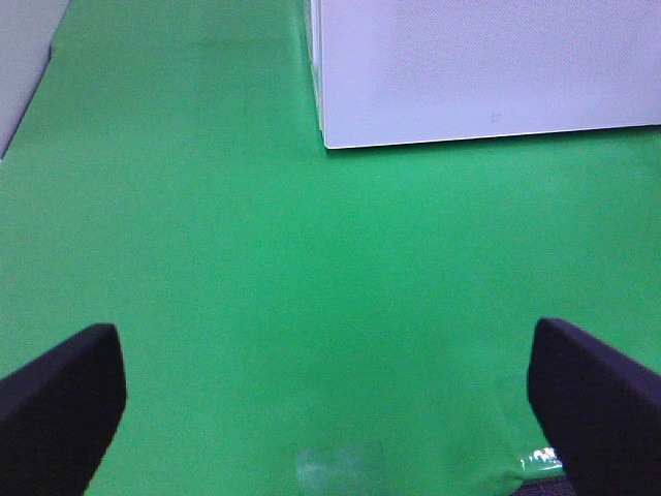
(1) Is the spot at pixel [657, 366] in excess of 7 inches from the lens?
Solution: yes
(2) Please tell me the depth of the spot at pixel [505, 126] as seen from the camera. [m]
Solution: approx. 0.538 meters
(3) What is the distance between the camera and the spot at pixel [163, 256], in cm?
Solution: approx. 46.2 centimeters
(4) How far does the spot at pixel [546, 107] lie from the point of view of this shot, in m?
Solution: approx. 0.526 meters
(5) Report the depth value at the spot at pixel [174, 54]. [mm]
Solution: approx. 666 millimeters
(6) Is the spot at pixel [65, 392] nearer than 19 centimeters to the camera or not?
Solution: yes
